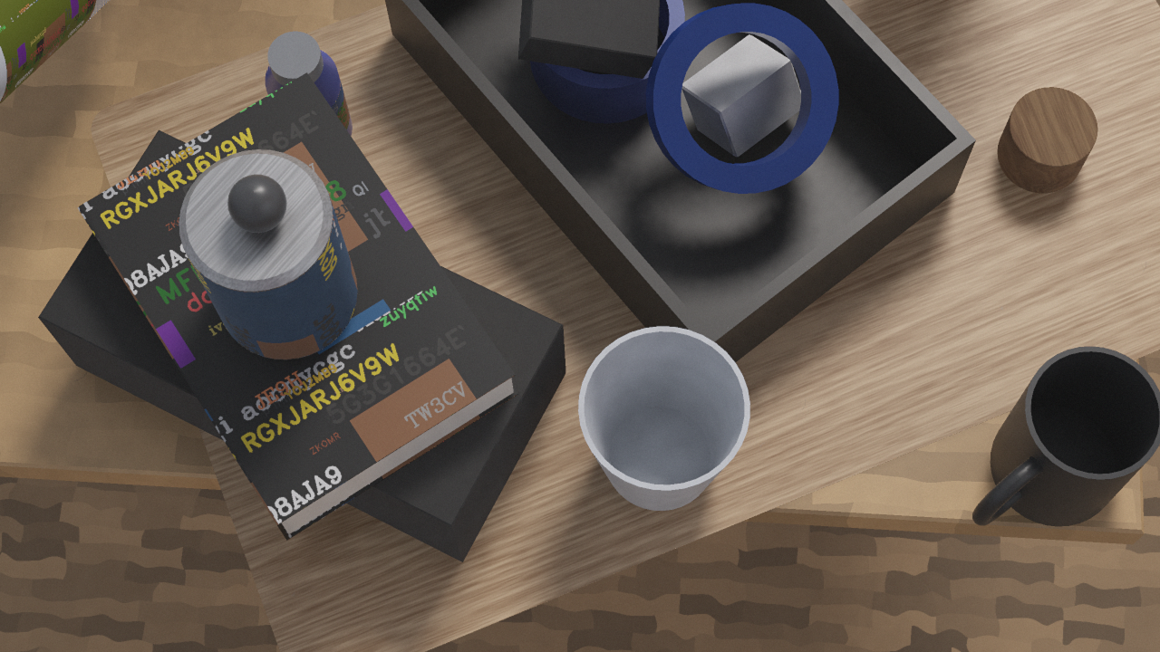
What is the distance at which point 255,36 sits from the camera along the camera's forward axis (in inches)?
49.15

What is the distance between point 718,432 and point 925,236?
0.610 feet

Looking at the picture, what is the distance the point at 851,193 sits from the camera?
1.204 meters

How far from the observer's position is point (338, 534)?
3.741 feet

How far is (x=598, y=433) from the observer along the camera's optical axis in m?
1.110

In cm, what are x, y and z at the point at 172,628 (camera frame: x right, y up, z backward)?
(-35.6, -26.4, -174.4)

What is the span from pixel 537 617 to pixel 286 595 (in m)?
0.636

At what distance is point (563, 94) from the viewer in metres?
1.201

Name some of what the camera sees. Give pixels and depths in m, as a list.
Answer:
- mug [1081, 429]: 1.152 m
- can [274, 269]: 0.948 m

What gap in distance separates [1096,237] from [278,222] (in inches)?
20.35

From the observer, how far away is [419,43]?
1204mm

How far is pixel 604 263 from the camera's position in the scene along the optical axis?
1163 mm

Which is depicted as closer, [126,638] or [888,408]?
[888,408]

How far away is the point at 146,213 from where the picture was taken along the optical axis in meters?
1.078

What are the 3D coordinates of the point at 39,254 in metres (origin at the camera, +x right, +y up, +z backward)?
(-0.325, 0.043, -1.201)

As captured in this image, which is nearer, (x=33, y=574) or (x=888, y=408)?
(x=888, y=408)

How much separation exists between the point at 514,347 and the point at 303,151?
0.157 meters

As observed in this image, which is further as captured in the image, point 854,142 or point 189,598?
point 189,598
